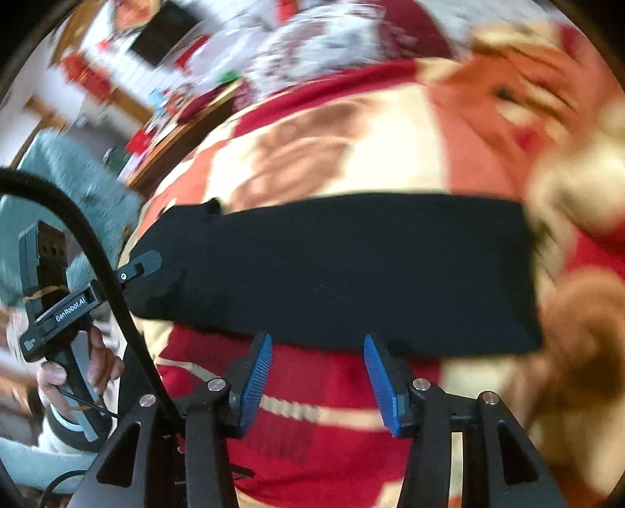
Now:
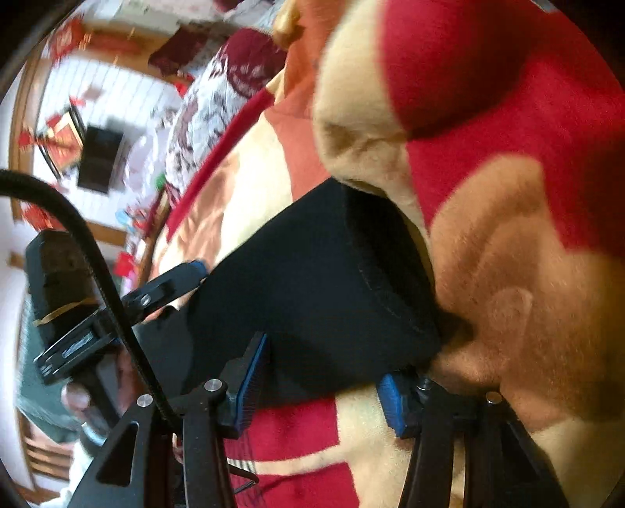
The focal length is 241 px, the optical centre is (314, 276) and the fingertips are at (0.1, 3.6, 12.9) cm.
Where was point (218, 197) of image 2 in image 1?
[339, 125]
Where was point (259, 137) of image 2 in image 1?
[408, 104]
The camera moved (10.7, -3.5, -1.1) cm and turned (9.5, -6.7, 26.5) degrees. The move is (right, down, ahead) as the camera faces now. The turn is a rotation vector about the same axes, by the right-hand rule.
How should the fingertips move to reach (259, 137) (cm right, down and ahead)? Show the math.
Same point in image 1: (408, 104)
Lens distortion: too large to triangulate
Estimated depth ≈ 23.8 cm
Right of the camera ≈ -6.3 cm
Down from the camera ≈ -16.0 cm
From the fingertips = (right, down, depth) - fingertips = (-6.3, -16.0, 23.8) - (0.1, 3.6, 12.9) = (-6.4, -19.6, 10.9) cm
Between the fingers? no
